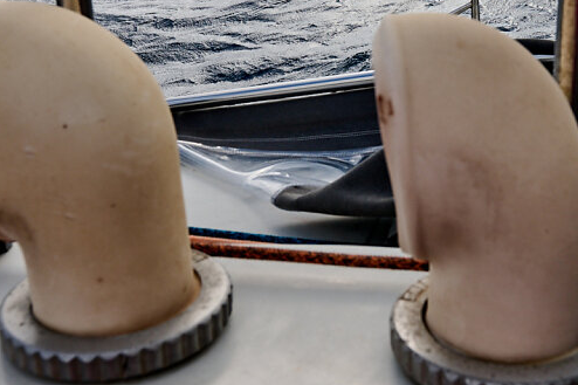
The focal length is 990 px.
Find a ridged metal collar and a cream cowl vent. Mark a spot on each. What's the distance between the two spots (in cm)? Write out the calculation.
Ridged metal collar: pixel (507, 376), depth ≈ 55.4 cm
Cream cowl vent: pixel (486, 186), depth ≈ 53.9 cm
Gap across the image ≈ 10.9 cm
Depth gap = 55.4 - 53.9 = 1.5 cm
Total distance = sqrt(gap across the image^2 + depth gap^2) = sqrt(10.9^2 + 1.5^2) = 11.0 cm
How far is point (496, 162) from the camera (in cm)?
53.6
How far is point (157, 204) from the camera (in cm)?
59.1
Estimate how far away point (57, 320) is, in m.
0.603
